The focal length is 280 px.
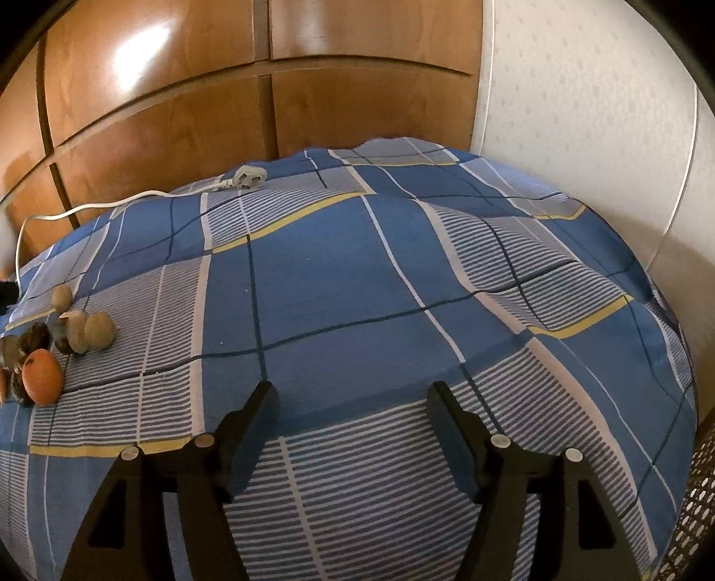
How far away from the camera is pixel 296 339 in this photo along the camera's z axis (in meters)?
0.14

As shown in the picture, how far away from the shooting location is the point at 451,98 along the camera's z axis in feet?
1.21

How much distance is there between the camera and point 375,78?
0.32 metres

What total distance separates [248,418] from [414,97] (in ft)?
1.66

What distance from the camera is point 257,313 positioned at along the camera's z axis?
155mm

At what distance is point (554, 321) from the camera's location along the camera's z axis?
14.9 cm

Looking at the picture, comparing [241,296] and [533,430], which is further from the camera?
[241,296]

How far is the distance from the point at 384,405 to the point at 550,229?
279 mm

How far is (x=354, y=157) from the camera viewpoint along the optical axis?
355mm

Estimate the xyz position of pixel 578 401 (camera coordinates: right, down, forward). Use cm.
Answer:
(11.2, 4.4, 9.6)

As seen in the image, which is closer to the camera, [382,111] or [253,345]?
[253,345]

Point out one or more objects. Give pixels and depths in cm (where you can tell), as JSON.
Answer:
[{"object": "plug", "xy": [248, 177], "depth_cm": 26.4}, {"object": "white wall", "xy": [581, 134]}]

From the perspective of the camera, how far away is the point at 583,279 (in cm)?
14.9

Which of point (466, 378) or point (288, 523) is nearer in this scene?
point (288, 523)

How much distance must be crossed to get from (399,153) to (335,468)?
0.41 metres

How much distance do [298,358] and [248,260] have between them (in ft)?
0.32

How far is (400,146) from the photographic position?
0.38 m

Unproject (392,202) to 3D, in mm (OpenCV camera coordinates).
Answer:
(30, -82, 192)
